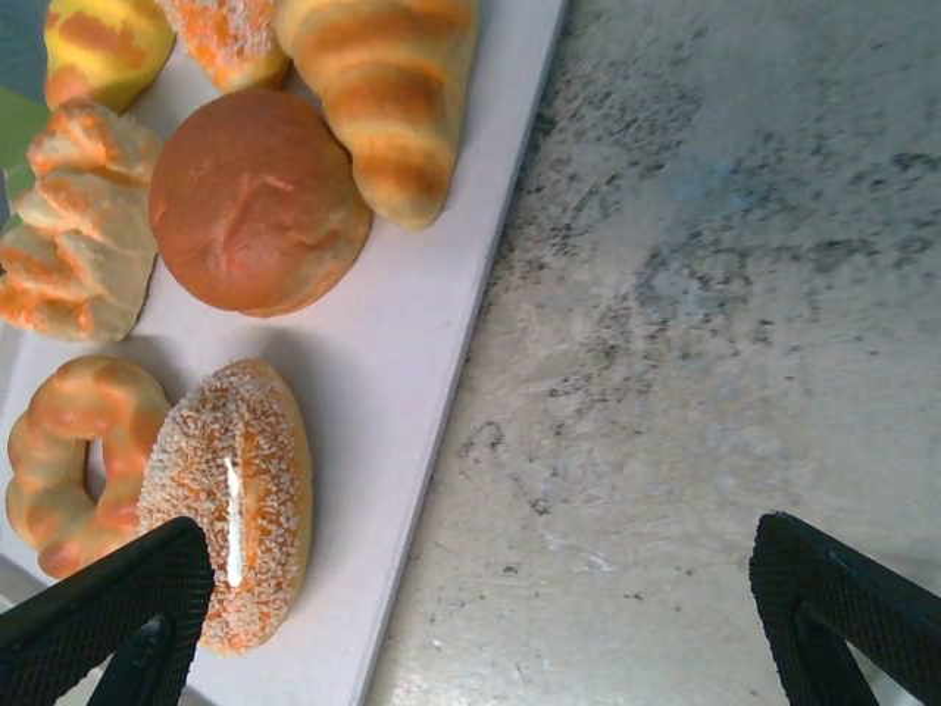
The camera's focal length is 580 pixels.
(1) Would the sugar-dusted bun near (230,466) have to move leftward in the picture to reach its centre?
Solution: No.
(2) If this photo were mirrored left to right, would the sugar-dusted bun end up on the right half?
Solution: Yes.
